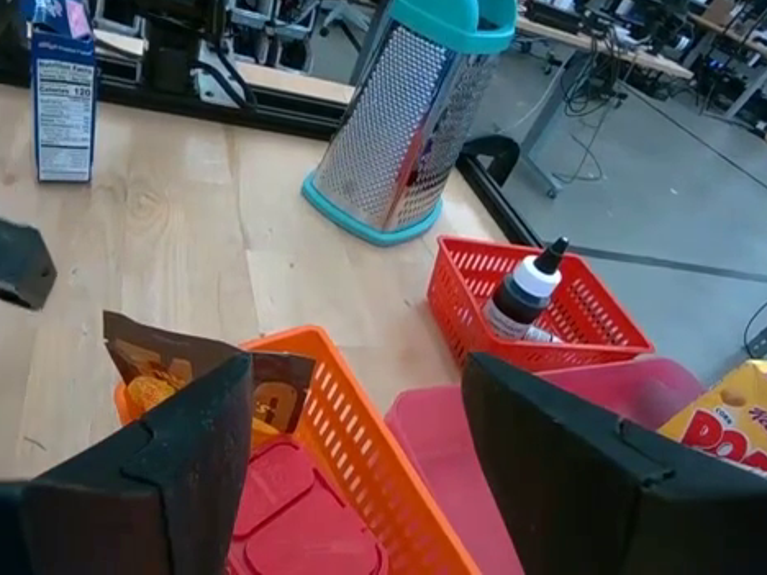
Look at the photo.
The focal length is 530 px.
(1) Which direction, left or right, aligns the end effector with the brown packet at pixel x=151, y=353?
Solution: Left.
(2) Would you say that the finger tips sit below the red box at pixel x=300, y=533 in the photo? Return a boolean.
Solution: False.
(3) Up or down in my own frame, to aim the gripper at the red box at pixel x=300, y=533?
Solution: Down.
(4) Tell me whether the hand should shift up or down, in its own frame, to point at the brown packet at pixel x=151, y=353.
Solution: Down.
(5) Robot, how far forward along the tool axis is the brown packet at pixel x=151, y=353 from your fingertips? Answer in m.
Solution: 0.080 meters.
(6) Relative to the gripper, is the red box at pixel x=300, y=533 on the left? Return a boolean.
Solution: True
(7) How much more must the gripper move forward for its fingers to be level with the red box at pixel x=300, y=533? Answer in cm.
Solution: 5.1 centimeters.
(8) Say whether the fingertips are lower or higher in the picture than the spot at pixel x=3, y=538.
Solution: Higher.
